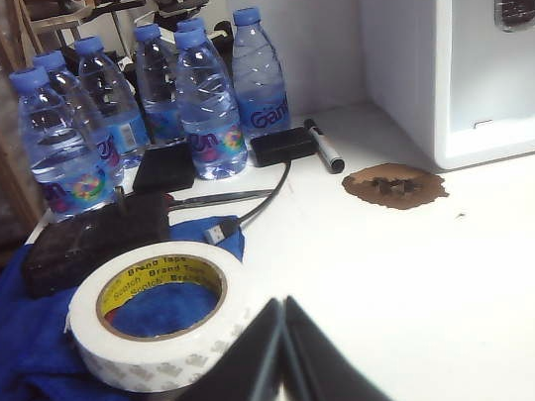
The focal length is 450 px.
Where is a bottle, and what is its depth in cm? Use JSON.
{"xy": [206, 102], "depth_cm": 49.4}
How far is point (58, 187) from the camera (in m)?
0.46
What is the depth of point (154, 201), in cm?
40.3
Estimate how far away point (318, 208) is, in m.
0.44
